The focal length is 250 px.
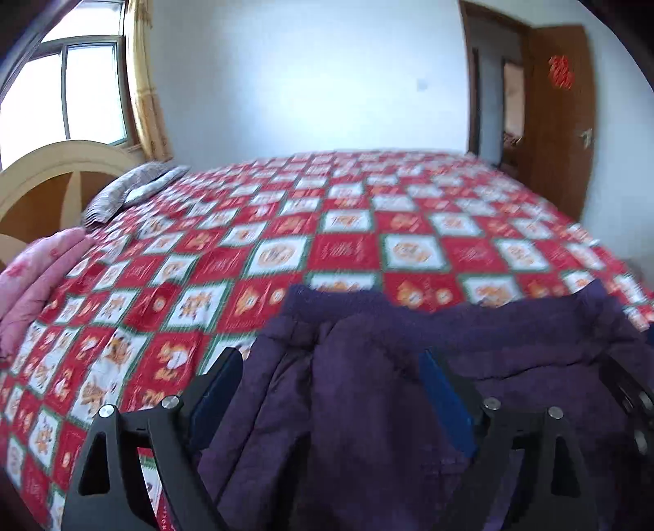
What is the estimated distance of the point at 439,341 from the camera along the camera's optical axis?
0.190 meters

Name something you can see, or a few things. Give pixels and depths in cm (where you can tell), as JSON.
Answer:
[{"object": "pink quilt", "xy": [37, 278]}, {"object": "striped pillow", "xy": [129, 185], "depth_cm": 85.8}, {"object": "dark purple padded garment", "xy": [368, 417]}, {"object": "headboard", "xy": [53, 176]}, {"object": "bed cover", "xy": [348, 249], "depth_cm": 34.8}]

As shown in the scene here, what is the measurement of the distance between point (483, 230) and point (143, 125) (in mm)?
1900

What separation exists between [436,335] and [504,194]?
56.5 centimetres

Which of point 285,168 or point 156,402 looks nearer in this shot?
point 156,402

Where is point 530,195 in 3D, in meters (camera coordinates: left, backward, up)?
(-0.578, -0.519, 0.246)

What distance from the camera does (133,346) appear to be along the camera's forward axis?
0.795 ft

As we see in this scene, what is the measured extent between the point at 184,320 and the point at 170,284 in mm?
90

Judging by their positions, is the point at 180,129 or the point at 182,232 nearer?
the point at 182,232

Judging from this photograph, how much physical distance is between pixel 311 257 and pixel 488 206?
1.358ft

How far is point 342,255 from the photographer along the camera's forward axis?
0.338m

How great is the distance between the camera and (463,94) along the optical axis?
4.687ft

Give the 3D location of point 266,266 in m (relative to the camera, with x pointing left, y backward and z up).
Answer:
(0.086, -0.341, 0.020)

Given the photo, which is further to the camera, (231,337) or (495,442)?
(231,337)

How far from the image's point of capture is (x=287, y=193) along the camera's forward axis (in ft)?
1.930

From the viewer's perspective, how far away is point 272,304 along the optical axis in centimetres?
28.1

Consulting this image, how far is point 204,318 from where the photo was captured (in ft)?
0.905

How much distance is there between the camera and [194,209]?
593 millimetres
